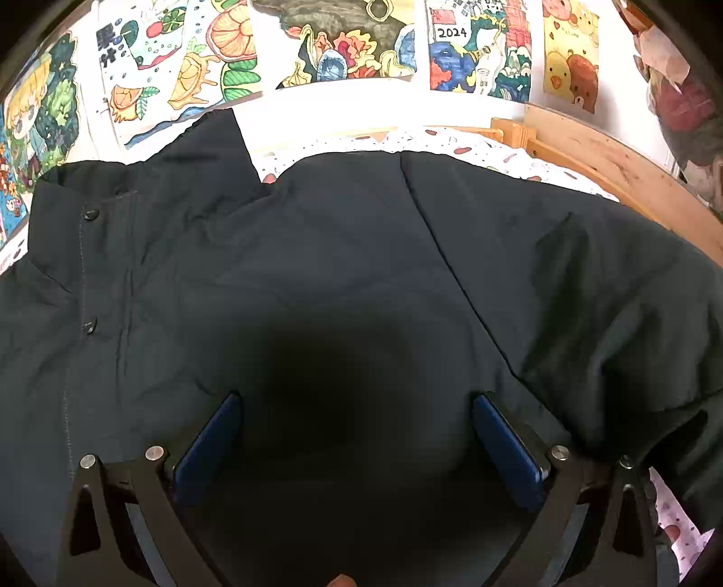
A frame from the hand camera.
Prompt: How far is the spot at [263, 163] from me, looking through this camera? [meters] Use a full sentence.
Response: Measured from the camera, the spot at [263, 163] is 0.237 m away.

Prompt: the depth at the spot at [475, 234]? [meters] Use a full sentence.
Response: Seen from the camera, the spot at [475, 234] lies at a depth of 0.121 m.

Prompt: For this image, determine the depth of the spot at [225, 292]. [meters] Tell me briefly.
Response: The spot at [225, 292] is at a depth of 0.119 m.

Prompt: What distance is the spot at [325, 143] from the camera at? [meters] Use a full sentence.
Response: The camera is separated from the spot at [325, 143] by 0.253 m.

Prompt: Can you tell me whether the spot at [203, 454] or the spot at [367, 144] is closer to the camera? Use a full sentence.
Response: Of the spot at [367, 144] and the spot at [203, 454], the one nearer the lens is the spot at [203, 454].

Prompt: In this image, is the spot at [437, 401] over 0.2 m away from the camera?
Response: No.

